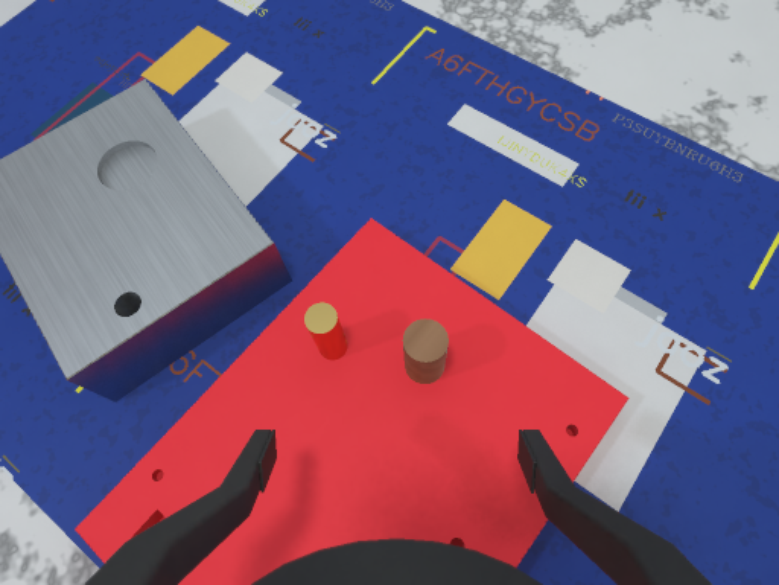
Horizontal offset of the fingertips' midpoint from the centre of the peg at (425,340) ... 42 millimeters
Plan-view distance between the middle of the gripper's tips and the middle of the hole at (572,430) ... 68 millimeters
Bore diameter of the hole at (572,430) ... 5 millimeters
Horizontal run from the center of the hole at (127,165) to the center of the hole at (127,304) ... 70 millimeters
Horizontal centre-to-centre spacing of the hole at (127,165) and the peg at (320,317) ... 122 millimeters
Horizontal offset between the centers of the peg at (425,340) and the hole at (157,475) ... 114 millimeters
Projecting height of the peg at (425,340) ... 31 millimeters
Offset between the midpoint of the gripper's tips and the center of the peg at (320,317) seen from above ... 57 millimeters
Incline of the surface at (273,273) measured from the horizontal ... 90 degrees
